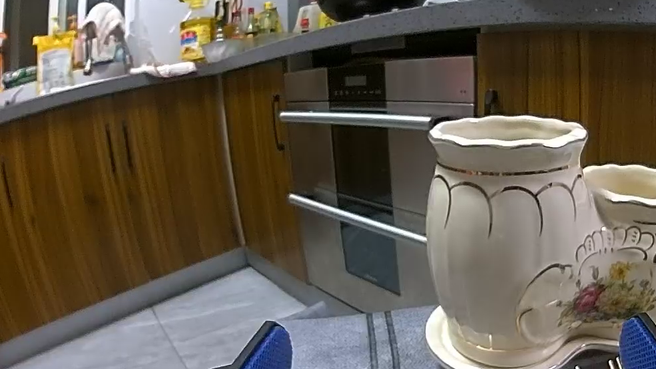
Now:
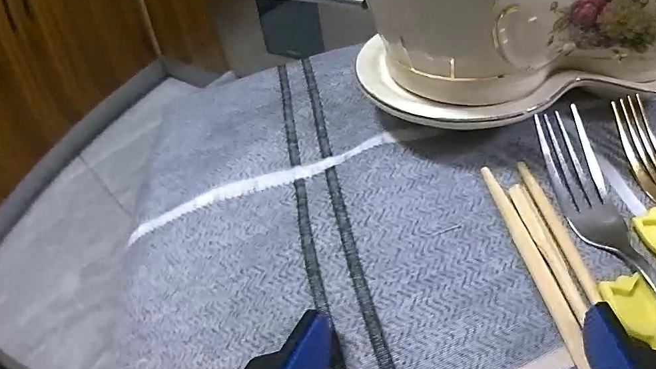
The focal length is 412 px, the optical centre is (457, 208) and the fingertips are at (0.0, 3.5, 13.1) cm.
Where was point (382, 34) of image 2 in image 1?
[444, 309]
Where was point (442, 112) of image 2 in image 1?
out of view
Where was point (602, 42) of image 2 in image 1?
[602, 317]
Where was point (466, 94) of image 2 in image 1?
[501, 360]
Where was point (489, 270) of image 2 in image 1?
out of view
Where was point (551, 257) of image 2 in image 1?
out of view
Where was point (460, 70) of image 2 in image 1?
[496, 344]
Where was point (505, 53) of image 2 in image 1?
[526, 336]
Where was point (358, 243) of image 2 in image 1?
out of view
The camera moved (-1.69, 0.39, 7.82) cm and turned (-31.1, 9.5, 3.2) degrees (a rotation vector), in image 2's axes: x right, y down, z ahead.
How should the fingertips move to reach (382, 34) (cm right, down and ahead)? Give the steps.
Match in image 1: (444, 309)
Lens distortion: too large to triangulate
Depth by eye ≈ 16.0 cm
Right of the camera ≈ -3.1 cm
Down from the camera ≈ -7.3 cm
Offset = (right, down, depth) − fingertips = (-3.1, -7.3, 16.0) − (0.0, 3.5, 13.1) = (-3.1, -10.8, 2.9) cm
If I closed now, would that point be between the fingertips? no
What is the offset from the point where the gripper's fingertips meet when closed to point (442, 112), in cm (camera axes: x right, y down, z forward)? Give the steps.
Match in image 1: out of view, so can't triangulate
Depth by eye ≈ 15.9 cm
Right of the camera = (x − centre x) × depth / focal length = (442 − 457) × 15.9 / 412 = -0.6 cm
Down from the camera = (y − centre y) × depth / focal length = (112 − 208) × 15.9 / 412 = -3.7 cm
Offset = (right, down, depth) − fingertips = (-0.6, -3.7, 15.9) − (0.0, 3.5, 13.1) = (-0.6, -7.2, 2.8) cm
If I closed now, would that point be between the fingertips? no
